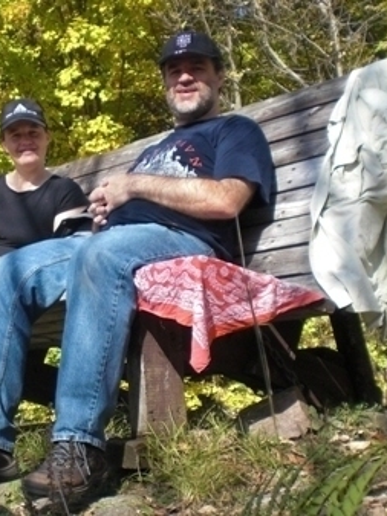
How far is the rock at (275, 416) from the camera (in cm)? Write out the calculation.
Endpoints: (237, 417), (312, 417)
Actual size ≈ 22.7 cm
Apparent size = 312 - 237 = 75 px
Focal length ≈ 1140 px
Distance = focal length · actual size / apparent size = 1140 · 22.7 / 75 = 345.0 cm
